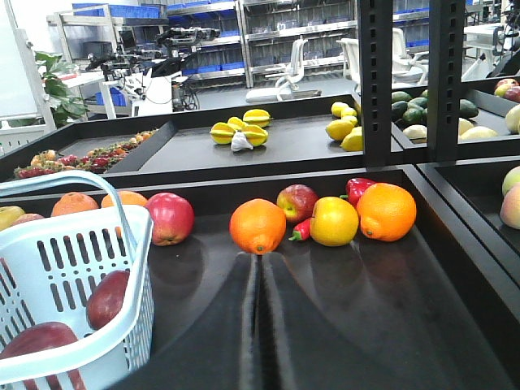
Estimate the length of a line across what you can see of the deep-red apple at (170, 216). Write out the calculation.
True span ≈ 9.3 cm
Endpoints: (166, 193), (176, 243)
Apparent span = sqrt((176 - 166)^2 + (243 - 193)^2) = 51 px
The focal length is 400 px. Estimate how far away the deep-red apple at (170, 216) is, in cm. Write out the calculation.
Depth = focal length * true span / apparent span = 400 * 9.3 / 51 = 72.9 cm
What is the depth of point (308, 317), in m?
0.08
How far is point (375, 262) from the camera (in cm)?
62.0
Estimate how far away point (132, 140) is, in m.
1.44
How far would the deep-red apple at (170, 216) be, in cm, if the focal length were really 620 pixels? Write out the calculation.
Depth = focal length * true span / apparent span = 620 * 9.3 / 51 = 113.1 cm
